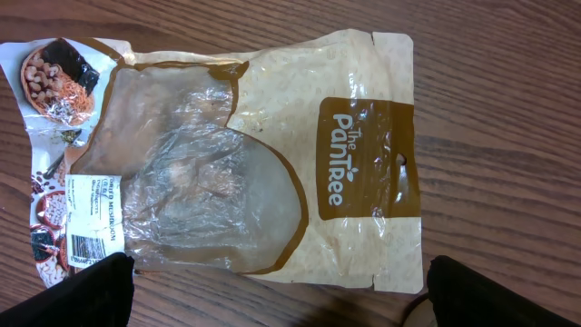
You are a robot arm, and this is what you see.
required lateral move for the white barcode label at <95, 240>: left
the white barcode label at <95, 240> offset from the gripper tips along pointing direction (centimeters): 4.8
